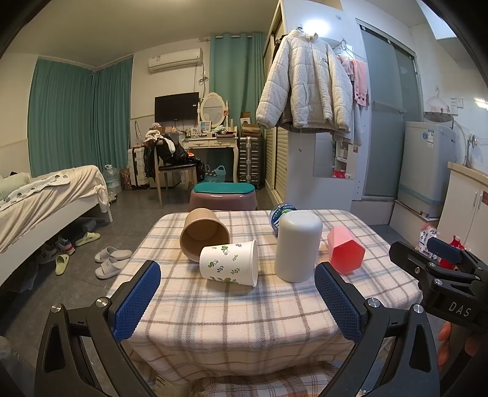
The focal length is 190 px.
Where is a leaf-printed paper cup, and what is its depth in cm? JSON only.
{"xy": [232, 262], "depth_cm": 25.4}
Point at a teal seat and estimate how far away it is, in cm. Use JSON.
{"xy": [221, 188], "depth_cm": 94.8}
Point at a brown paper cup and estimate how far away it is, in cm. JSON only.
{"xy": [204, 229], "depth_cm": 38.2}
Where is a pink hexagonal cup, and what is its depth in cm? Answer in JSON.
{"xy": [346, 251], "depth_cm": 27.1}
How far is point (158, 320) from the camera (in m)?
0.204
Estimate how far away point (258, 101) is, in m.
2.456
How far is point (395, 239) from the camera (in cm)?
122.9
